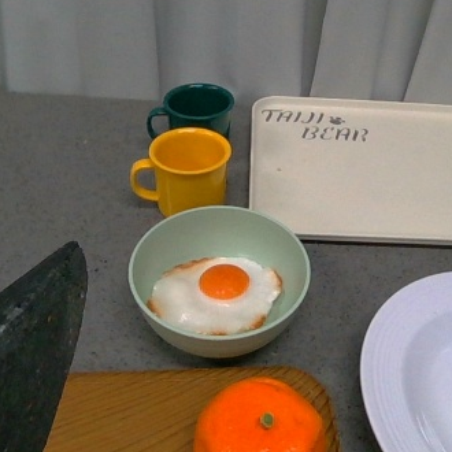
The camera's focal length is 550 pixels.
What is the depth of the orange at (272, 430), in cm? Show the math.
Actual size ≈ 6.8 cm
Opposite edges: (196, 430), (322, 430)
Apparent size = 322 - 196 = 126 px
Distance from the camera = focal length · actual size / apparent size = 550 · 6.8 / 126 = 29.7 cm
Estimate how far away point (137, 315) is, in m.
0.433
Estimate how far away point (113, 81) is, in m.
0.723
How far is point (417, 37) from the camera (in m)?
0.686
